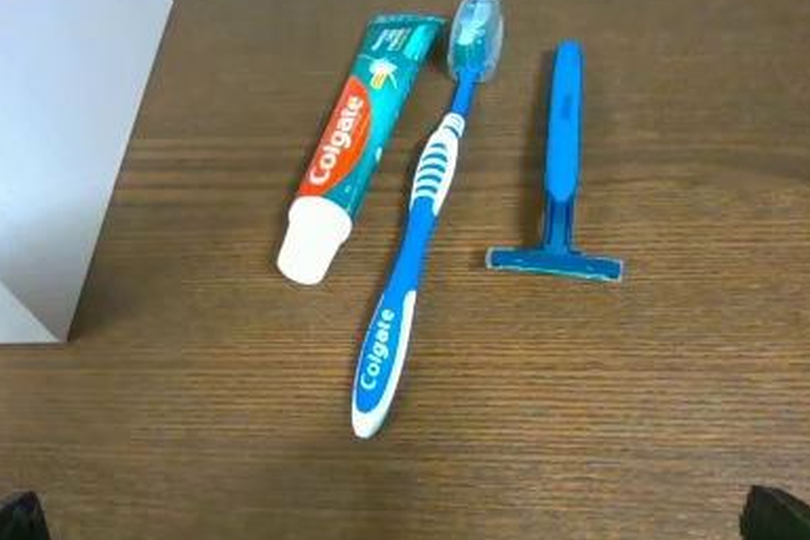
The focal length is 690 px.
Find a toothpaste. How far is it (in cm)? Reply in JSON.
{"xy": [399, 32], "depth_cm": 29.0}
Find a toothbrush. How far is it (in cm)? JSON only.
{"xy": [475, 32], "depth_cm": 27.0}
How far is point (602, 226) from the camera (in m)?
0.238
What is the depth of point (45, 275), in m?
0.217
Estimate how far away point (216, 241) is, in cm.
25.1
